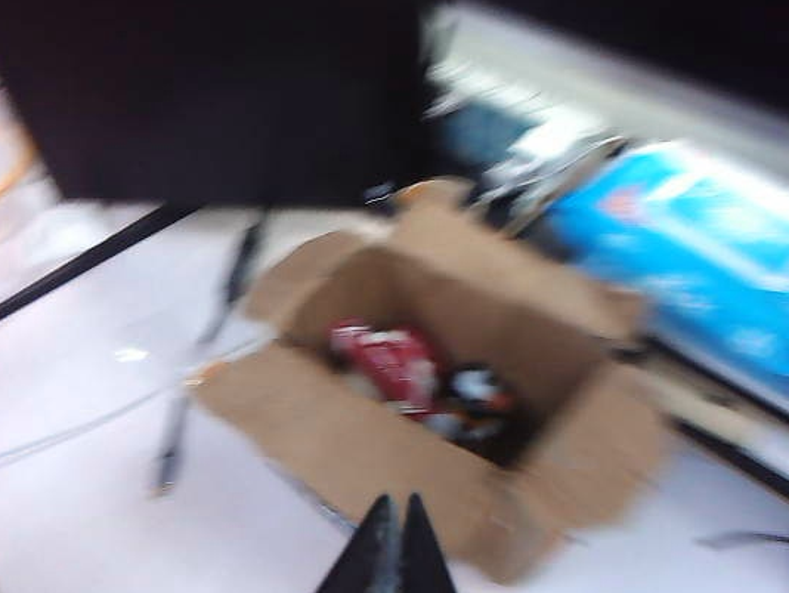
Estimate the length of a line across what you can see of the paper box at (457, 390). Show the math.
Actual size ≈ 28.2 cm
Edge pixels: (252, 295), (647, 478)
Size in the image = √((647 - 252)² + (478 - 295)²) = 435 px
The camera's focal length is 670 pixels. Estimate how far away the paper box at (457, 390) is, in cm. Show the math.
Distance = focal length × actual size / size in the image = 670 × 28.2 / 435 = 43.4 cm
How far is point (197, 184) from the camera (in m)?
0.630
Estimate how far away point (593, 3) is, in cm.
40.9
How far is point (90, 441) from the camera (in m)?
0.520
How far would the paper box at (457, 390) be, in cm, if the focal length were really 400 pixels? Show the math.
Distance = focal length × actual size / size in the image = 400 × 28.2 / 435 = 25.9 cm
